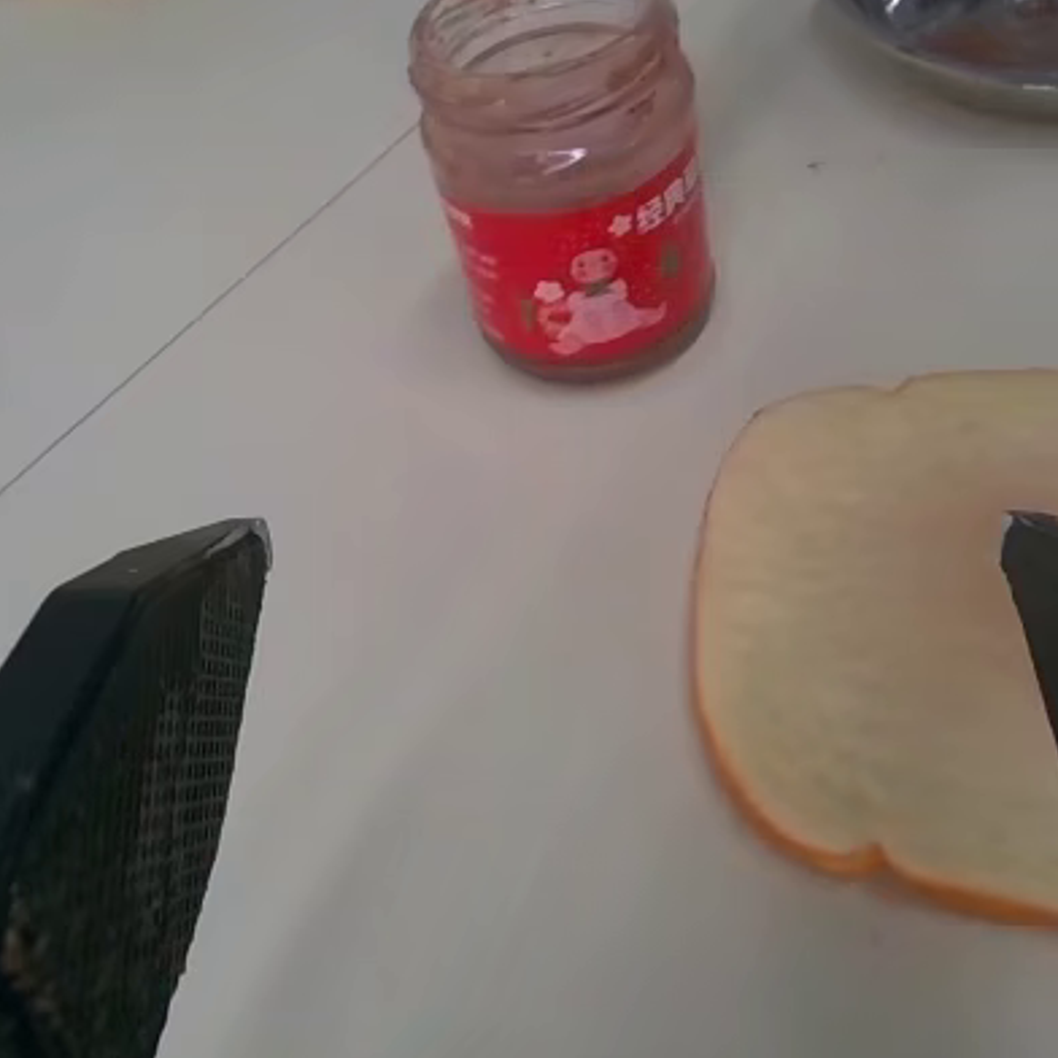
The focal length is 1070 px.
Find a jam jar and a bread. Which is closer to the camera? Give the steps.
Jam jar: at (568, 171), depth ≈ 20.2 cm
Bread: at (900, 641), depth ≈ 17.7 cm
Comparison: 17.7 < 20.2
Answer: bread
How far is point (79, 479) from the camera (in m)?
0.261
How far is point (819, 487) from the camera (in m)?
0.200
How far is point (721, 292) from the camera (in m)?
0.258
